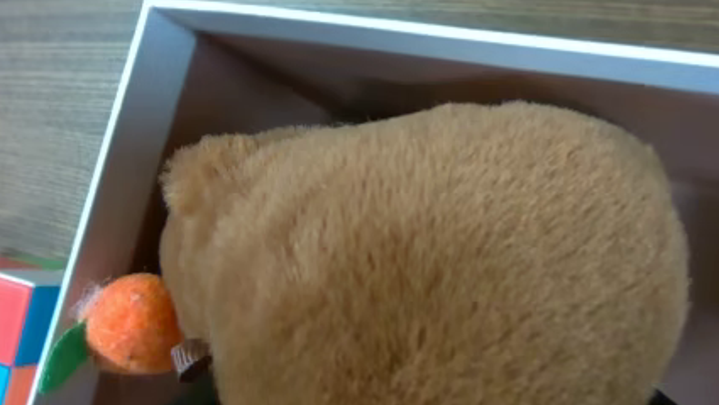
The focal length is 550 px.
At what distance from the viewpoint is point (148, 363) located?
0.12 m

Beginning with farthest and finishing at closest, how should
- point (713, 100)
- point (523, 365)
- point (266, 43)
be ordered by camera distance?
point (266, 43)
point (713, 100)
point (523, 365)

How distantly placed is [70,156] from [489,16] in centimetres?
18.8

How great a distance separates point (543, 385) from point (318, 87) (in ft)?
0.34

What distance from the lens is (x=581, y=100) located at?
0.10 metres

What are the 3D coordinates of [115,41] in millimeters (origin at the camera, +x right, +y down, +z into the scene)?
(-106, -71, 251)

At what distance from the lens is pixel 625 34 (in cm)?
16.5

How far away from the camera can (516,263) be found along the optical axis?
0.220 ft

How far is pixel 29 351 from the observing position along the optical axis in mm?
181

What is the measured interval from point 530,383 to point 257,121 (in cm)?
10.3

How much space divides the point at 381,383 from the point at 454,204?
0.02m

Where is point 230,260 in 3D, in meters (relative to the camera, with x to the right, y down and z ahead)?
(-0.017, 0.007, 0.075)

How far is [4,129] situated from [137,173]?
193 mm

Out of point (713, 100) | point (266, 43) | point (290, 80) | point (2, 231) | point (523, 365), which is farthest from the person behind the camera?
point (2, 231)

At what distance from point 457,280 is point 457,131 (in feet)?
0.07

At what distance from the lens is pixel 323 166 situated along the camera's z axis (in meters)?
0.08

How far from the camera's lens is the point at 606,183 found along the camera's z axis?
70 millimetres

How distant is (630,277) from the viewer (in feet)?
0.22

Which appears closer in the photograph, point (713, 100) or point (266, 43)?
point (713, 100)

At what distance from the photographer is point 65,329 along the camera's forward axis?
0.12 m

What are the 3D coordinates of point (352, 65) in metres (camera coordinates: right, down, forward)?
(-0.001, -0.030, 0.121)

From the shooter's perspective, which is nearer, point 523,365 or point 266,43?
point 523,365
